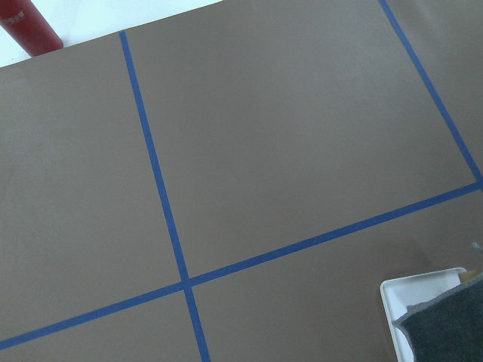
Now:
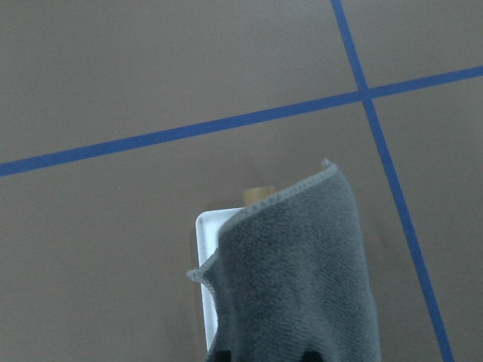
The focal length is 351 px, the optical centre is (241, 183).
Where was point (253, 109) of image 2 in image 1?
[404, 205]
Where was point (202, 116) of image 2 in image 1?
[370, 213]
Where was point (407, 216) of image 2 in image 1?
out of view
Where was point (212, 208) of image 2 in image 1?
[388, 276]
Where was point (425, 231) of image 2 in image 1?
out of view
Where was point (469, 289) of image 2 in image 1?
out of view
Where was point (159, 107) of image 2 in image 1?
[341, 210]
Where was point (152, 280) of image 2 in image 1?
[357, 328]
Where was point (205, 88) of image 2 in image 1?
[369, 194]
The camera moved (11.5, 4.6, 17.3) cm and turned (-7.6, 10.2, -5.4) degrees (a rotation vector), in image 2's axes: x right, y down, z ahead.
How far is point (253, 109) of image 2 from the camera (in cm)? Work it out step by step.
In image 1: (404, 205)
Lens distortion: small
Corrected for the turn = (404, 205) rotated by (7.6, -10.2, 5.4) degrees = (332, 170)
Disparity in x = 332 − 253 = 79 px
Pixels from centre = 332 − 241 = 91 px
Depth = (focal length × move right − pixels from centre × move ahead) ÷ disparity = (351 × 11.5 − 91 × 17.3) ÷ 79 = (4036.5 − 1574.3) ÷ 79 = 2462.2 ÷ 79 = 31.2 cm
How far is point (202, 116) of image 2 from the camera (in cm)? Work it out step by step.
In image 1: (370, 213)
Lens distortion: small
Corrected for the turn = (370, 213) rotated by (7.6, -10.2, 5.4) degrees = (301, 175)
Disparity in x = 301 − 202 = 99 px
Pixels from centre = 301 − 241 = 60 px
Depth = (focal length × move right − pixels from centre × move ahead) ÷ disparity = (351 × 11.5 − 60 × 17.3) ÷ 99 = (4036.5 − 1038) ÷ 99 = 2998.5 ÷ 99 = 30.3 cm
